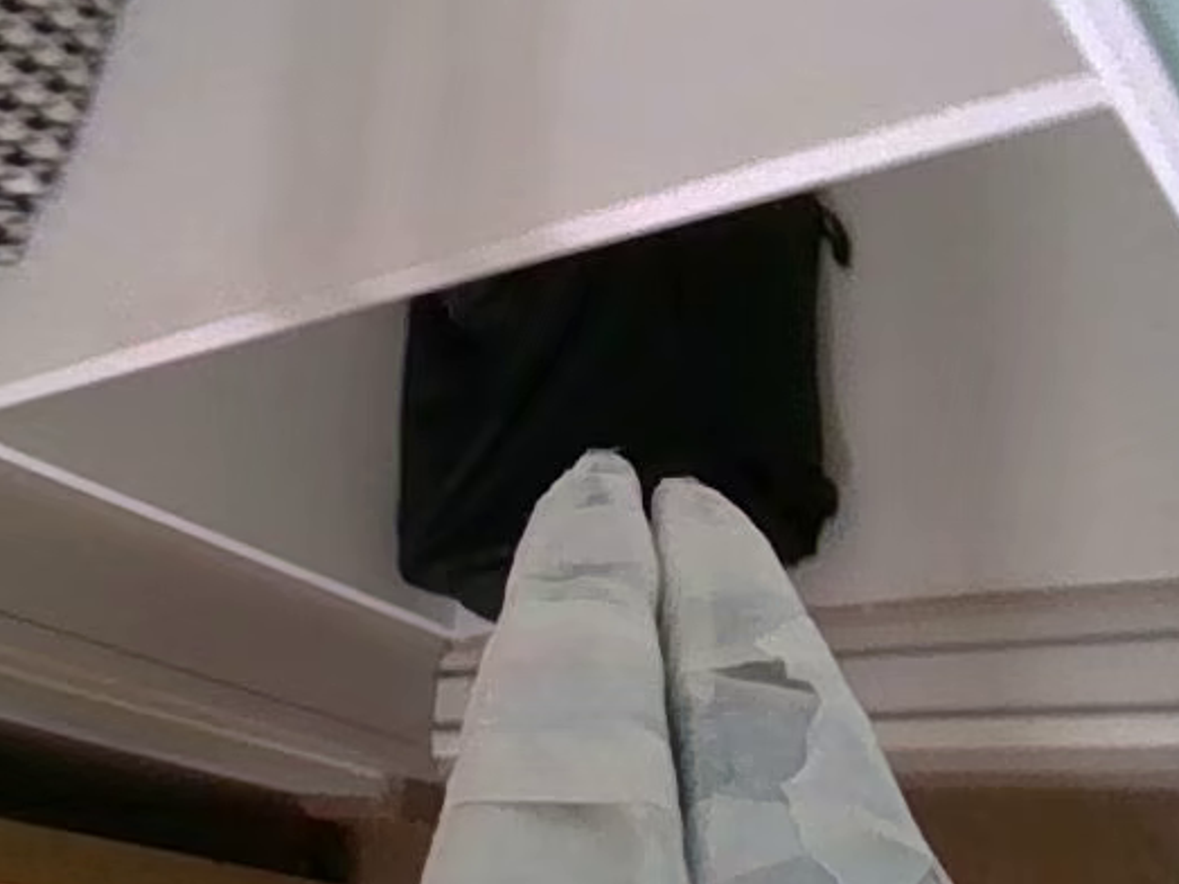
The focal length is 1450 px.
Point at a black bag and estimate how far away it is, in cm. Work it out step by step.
Pixel: (636, 348)
Opposite edges: (401, 452), (818, 375)
Size in pixels = √((818 − 401)² + (452 − 375)²) = 424 px
Actual size ≈ 30.7 cm
Distance = focal length × actual size / size in pixels = 1450 × 30.7 / 424 = 105.0 cm
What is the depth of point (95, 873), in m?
1.004
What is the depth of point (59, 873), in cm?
98.4
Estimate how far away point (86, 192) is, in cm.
73.0
